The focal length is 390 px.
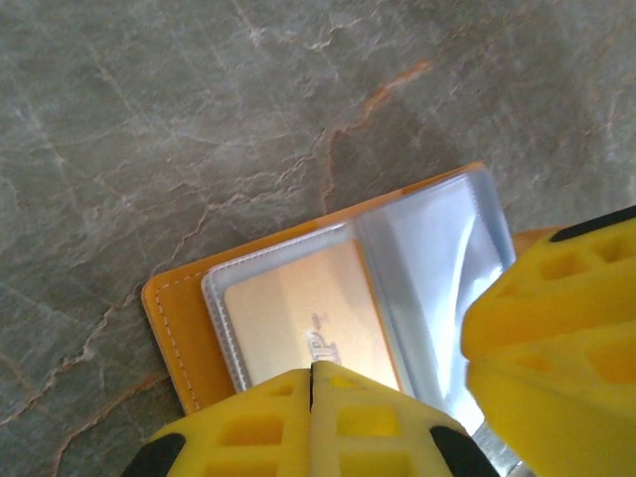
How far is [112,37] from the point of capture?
10.5 cm

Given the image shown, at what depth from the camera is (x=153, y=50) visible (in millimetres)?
111

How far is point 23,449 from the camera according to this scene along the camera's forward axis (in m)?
0.086

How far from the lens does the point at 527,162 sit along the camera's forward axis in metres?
0.218

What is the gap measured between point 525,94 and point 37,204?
0.244 meters

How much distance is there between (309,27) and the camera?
0.143 m

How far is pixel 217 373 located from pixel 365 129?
103mm

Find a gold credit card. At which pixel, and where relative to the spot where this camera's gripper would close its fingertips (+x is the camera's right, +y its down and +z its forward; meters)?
[298,316], offset (-0.006, -0.011, 0.026)

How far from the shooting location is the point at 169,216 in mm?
108

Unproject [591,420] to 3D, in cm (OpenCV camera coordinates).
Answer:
(4.7, 3.1, 6.6)

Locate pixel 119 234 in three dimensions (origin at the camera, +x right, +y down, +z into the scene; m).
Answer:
(-0.050, -0.001, 0.101)

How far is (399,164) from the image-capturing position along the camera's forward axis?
161 millimetres

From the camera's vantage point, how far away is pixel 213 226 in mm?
115

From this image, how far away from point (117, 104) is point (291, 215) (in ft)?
0.195

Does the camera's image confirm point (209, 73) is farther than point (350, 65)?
No

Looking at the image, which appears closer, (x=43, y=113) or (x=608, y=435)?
(x=608, y=435)

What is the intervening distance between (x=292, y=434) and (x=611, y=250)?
91mm

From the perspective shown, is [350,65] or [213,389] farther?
[350,65]
